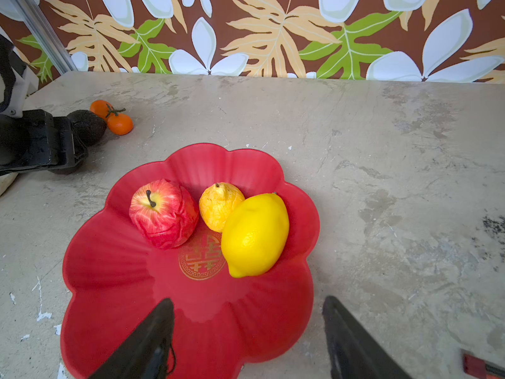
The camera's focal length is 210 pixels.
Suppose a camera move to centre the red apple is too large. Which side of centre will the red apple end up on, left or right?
Right.
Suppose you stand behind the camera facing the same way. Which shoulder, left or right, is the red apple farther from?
Right.
